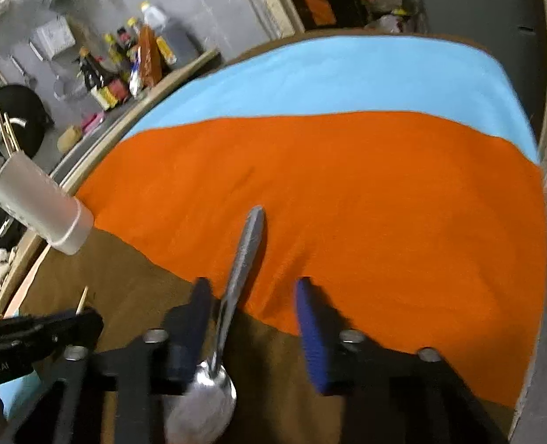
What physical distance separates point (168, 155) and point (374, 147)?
0.613ft

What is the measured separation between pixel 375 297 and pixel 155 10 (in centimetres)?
83.8

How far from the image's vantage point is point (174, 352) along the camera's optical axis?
67 millimetres

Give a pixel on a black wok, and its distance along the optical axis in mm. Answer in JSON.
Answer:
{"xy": [30, 138], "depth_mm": 624}

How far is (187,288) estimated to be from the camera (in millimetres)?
130

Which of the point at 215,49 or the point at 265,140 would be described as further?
the point at 215,49

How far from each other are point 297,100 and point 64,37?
1039 mm

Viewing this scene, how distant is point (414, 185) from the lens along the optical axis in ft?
0.39

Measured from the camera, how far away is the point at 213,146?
0.21m

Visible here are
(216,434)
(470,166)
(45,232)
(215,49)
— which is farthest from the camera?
(215,49)

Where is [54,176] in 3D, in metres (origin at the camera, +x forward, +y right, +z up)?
(0.663, -0.714, 0.148)

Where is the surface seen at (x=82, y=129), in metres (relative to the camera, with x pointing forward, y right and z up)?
(0.766, -0.693, 0.341)

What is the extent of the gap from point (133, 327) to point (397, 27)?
161.5 centimetres

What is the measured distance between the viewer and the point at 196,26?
612mm

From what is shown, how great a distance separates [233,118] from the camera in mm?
230

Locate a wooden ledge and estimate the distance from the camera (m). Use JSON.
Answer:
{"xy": [160, 87], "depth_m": 0.603}

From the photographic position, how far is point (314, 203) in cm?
13.7

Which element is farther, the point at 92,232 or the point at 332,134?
the point at 92,232

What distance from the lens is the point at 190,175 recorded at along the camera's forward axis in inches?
7.84
